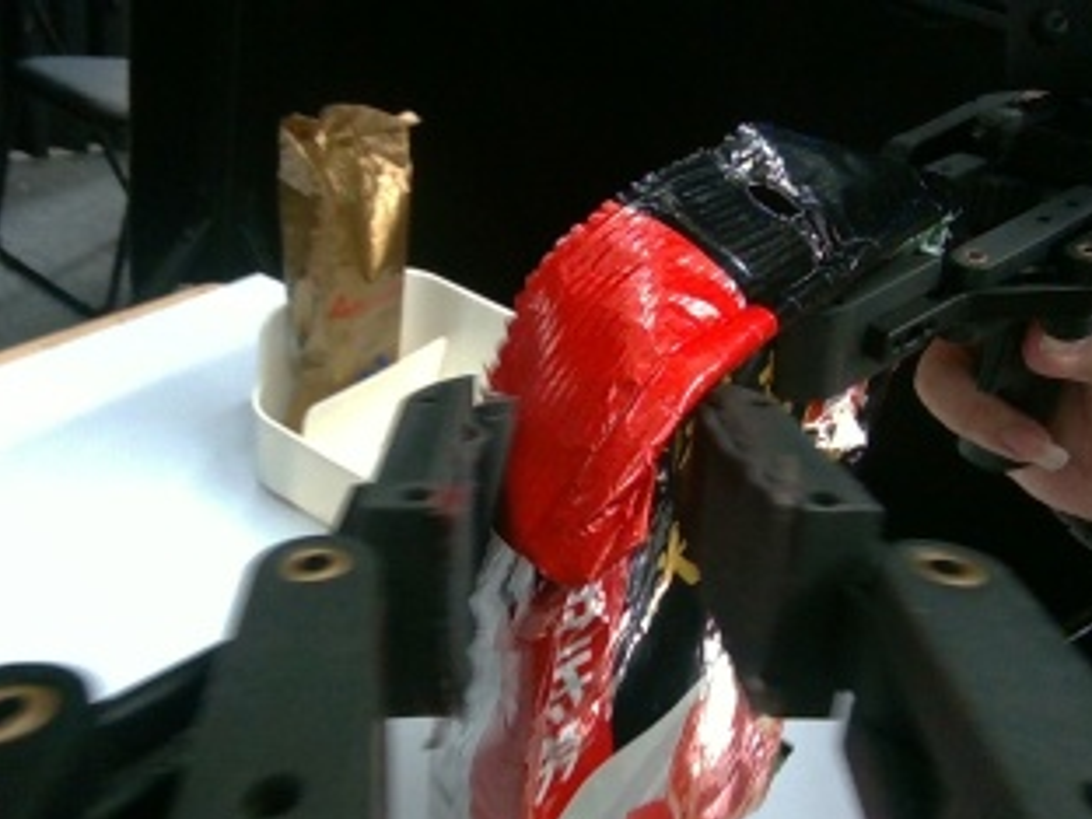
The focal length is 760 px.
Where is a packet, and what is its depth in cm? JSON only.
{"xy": [341, 148], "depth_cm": 34.5}
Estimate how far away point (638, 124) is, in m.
0.97
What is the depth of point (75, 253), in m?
1.81
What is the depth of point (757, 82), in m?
0.90
